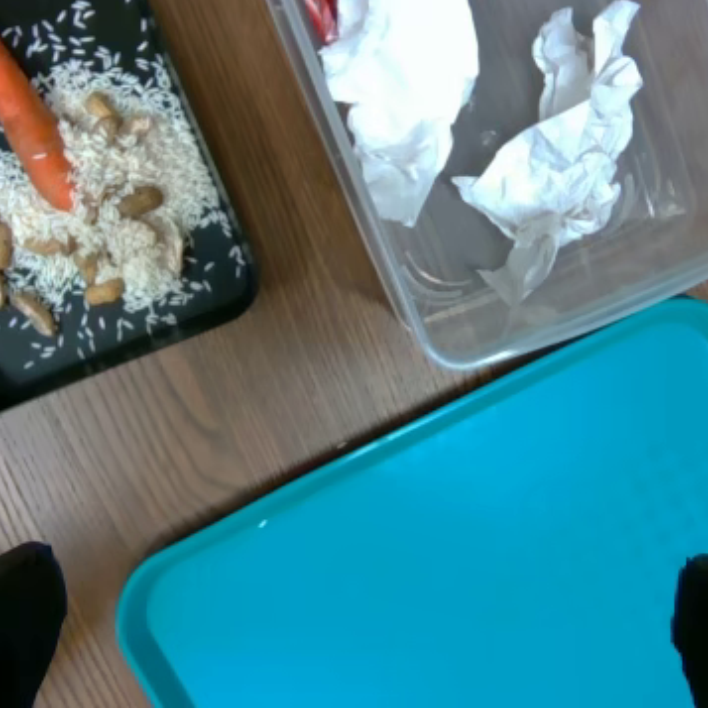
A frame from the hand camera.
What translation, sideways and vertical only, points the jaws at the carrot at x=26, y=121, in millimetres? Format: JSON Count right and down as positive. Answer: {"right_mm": -173, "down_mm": -36}
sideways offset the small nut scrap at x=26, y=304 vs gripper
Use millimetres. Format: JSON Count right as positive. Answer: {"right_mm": -189}
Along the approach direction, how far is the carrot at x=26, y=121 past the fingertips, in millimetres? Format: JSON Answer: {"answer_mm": 266}
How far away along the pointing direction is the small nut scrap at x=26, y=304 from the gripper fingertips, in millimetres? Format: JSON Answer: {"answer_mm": 255}
